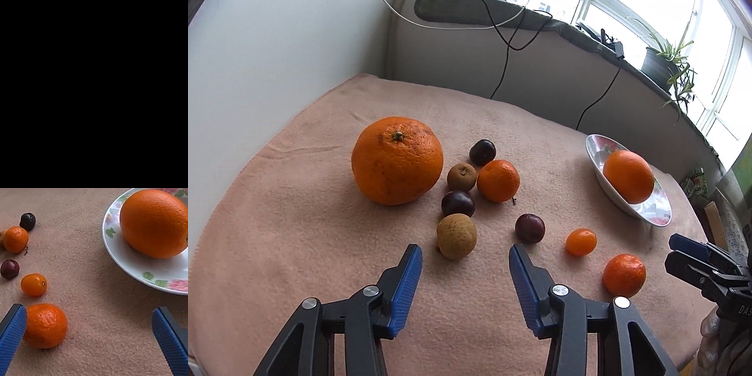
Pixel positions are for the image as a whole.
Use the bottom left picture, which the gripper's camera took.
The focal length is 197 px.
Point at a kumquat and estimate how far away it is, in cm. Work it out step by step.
Pixel: (33, 284)
Opposite edges: (33, 273), (33, 297)
Size in the image = 297 - 273 = 24 px
Physical size ~ 2.5 cm
Depth = focal length * physical size / size in the image = 197 * 2.5 / 24 = 20.5 cm
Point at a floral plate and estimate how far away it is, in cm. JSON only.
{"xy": [181, 284], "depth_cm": 14.4}
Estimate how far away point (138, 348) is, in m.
0.139
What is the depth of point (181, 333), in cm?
8.1
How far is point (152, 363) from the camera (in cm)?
12.8
